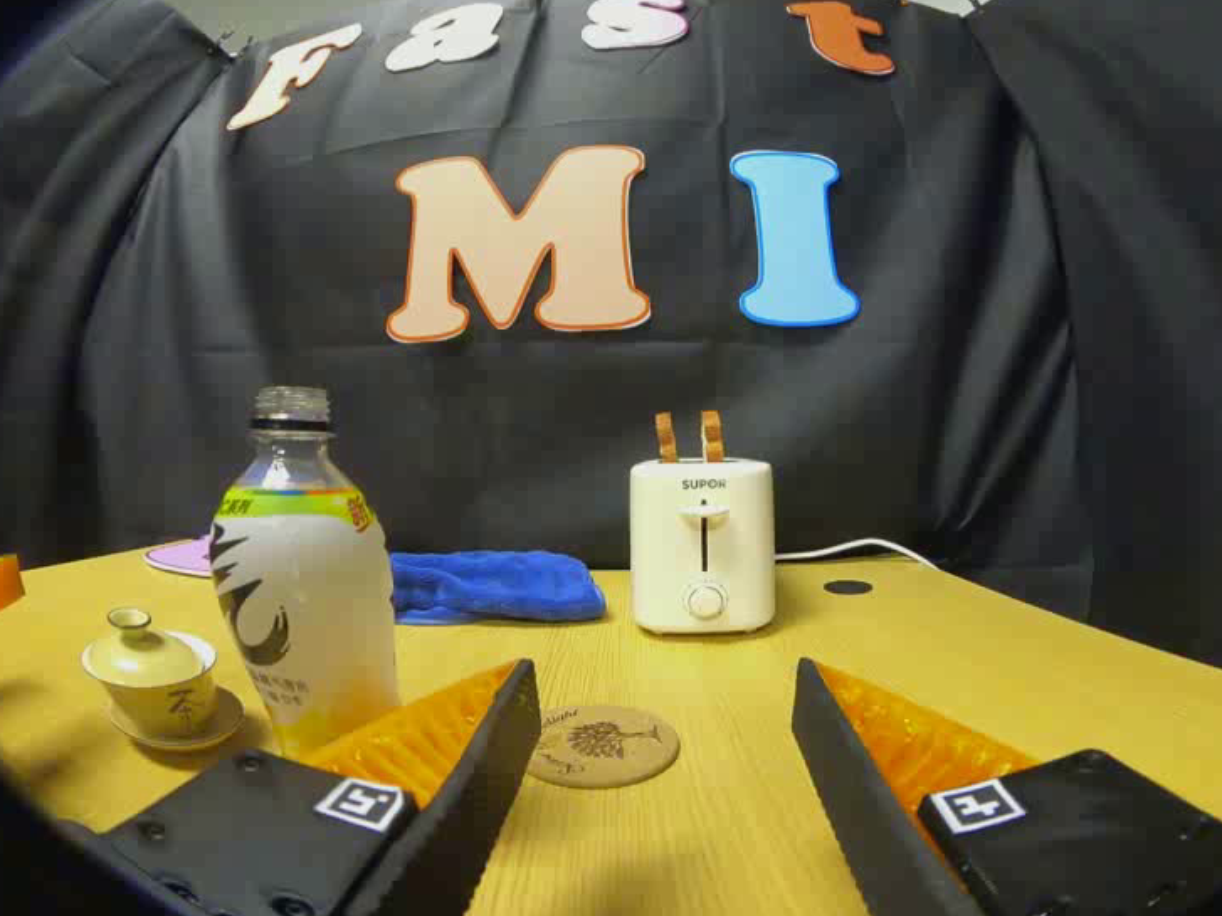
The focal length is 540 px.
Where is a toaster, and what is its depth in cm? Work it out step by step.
Position in the image: (703, 547)
Endpoints: (631, 545), (774, 545)
Apparent size = 774 - 631 = 143 px
Real size ~ 12.7 cm
Depth = focal length * real size / apparent size = 540 * 12.7 / 143 = 48.0 cm
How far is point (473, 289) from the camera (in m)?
0.686
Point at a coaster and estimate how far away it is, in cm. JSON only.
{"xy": [602, 745], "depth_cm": 26.5}
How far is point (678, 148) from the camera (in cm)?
71.3
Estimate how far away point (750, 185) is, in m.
0.725
